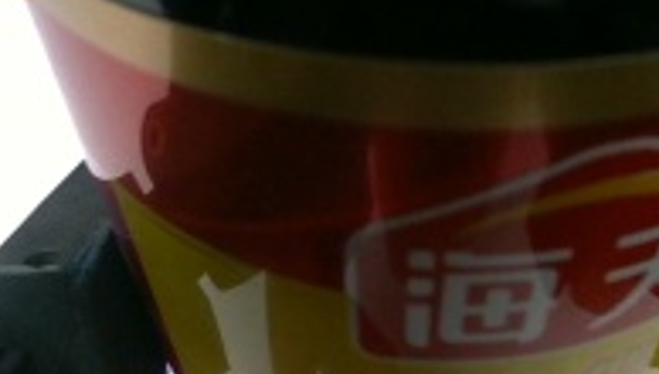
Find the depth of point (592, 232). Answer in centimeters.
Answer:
5.4
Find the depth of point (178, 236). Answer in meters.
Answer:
0.064
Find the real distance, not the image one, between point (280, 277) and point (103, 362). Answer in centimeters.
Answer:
3.0
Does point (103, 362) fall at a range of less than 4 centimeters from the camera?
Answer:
No.
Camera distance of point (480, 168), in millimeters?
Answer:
50
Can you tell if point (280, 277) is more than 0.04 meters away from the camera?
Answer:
Yes.
